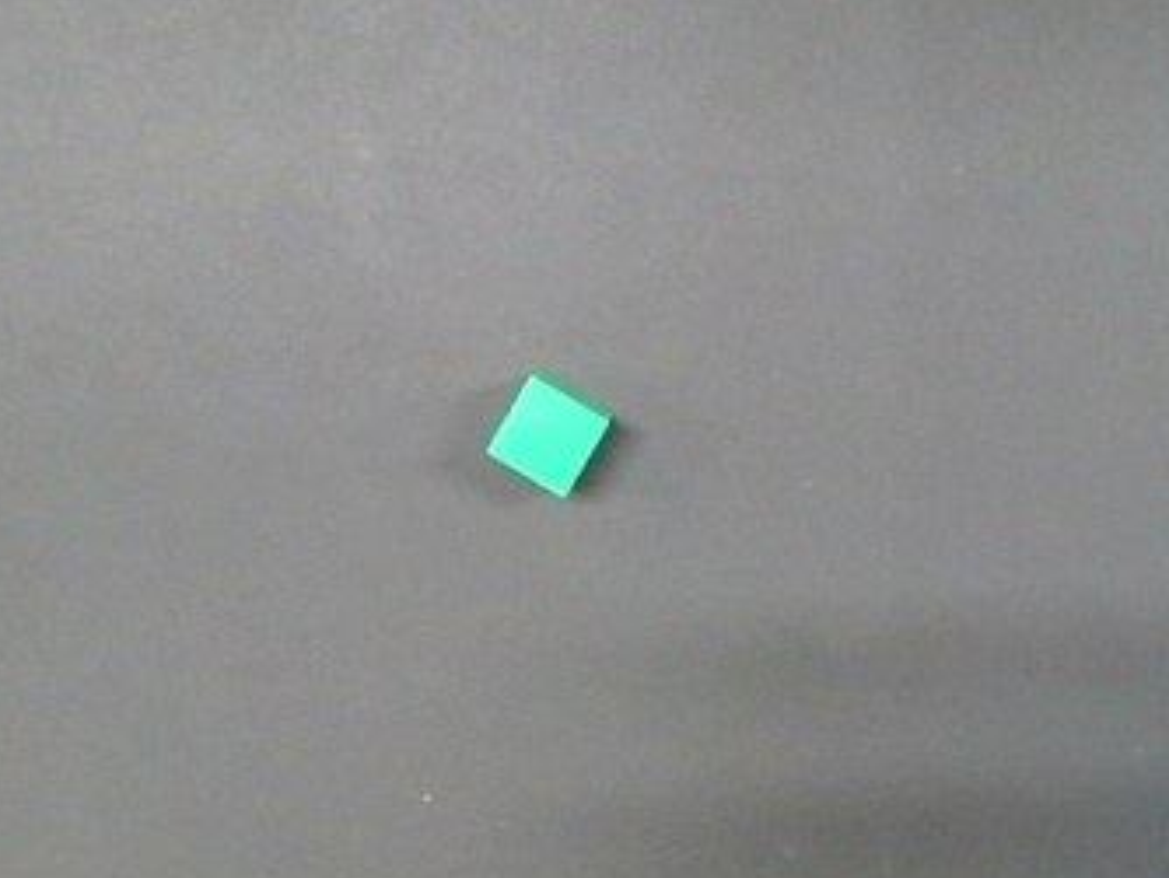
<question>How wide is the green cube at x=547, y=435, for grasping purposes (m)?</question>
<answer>Probably around 0.039 metres.</answer>
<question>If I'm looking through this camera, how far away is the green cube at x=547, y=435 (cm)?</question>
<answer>53.9 centimetres from the camera.</answer>
